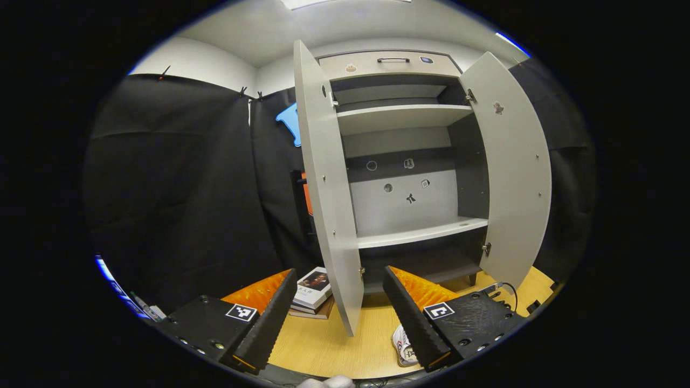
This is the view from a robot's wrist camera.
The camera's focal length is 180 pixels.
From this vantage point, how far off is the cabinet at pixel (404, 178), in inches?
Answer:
~27.0 inches
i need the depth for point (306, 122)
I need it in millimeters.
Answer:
~205 millimeters
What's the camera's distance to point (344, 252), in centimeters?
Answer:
~30.5 centimeters
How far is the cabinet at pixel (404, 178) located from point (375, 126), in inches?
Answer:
~10.6 inches
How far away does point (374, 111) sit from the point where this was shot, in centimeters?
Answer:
~42.8 centimeters
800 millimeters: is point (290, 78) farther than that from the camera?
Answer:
yes
